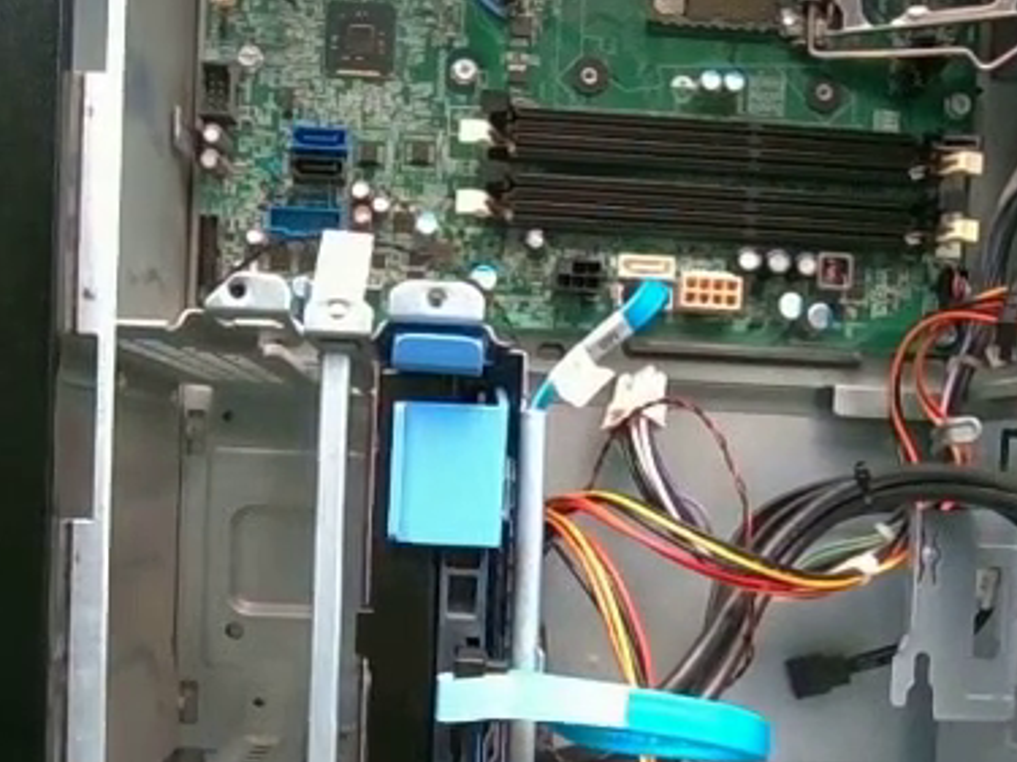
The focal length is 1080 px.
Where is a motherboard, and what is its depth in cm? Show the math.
Location: (532, 69)
Edges: (203, 89), (976, 110)
Size in the image = sqrt((976 - 203)^2 + (110 - 89)^2) = 773 px
True size ≈ 24.1 cm
Distance from the camera = focal length * true size / size in the image = 1080 * 24.1 / 773 = 33.7 cm
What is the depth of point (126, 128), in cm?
26.9
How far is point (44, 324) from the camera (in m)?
0.18
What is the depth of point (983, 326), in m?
0.33
